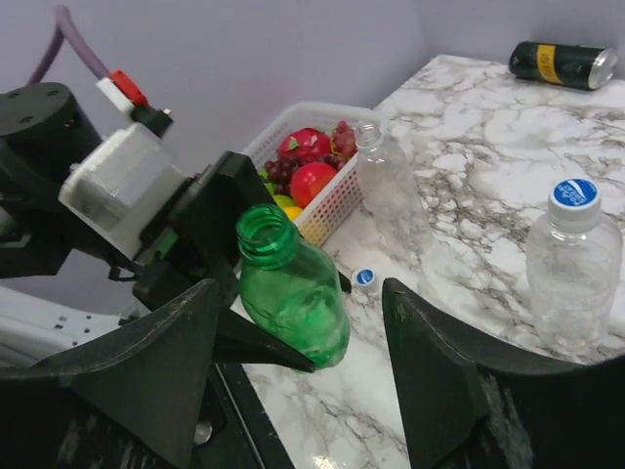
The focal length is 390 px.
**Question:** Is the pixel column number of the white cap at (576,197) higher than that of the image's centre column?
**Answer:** Yes.

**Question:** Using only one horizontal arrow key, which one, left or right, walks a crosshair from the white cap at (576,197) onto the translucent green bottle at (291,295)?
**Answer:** Left.

